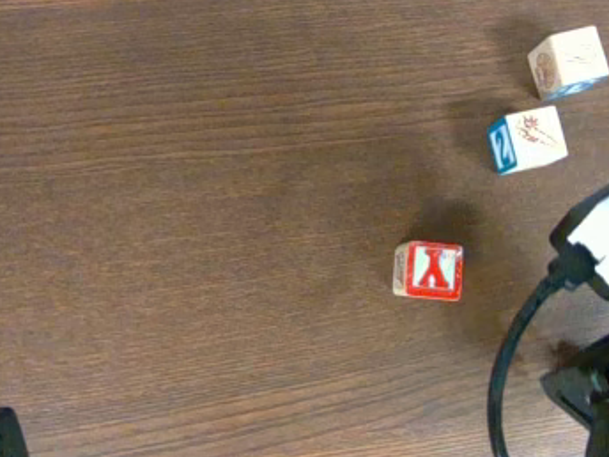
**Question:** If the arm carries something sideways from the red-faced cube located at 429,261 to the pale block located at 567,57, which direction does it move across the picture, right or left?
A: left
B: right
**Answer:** B

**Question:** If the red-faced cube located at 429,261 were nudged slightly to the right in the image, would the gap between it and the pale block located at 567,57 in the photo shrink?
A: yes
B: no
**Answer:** A

